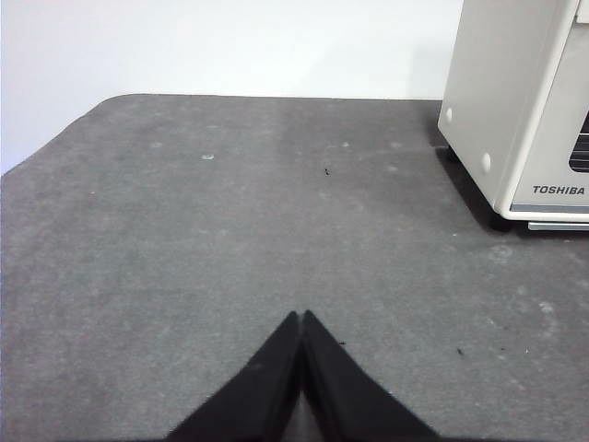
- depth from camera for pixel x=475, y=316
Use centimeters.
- 29.1 cm or so.
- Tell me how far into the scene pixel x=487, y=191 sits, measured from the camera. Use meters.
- It's about 0.370 m away.
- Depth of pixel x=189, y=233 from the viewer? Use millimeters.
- Close to 372 mm.
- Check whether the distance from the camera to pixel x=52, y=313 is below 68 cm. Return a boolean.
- true
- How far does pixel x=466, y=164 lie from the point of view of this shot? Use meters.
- I'd say 0.422 m.
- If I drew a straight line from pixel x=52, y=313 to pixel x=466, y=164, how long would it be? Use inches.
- Just about 15.1 in.
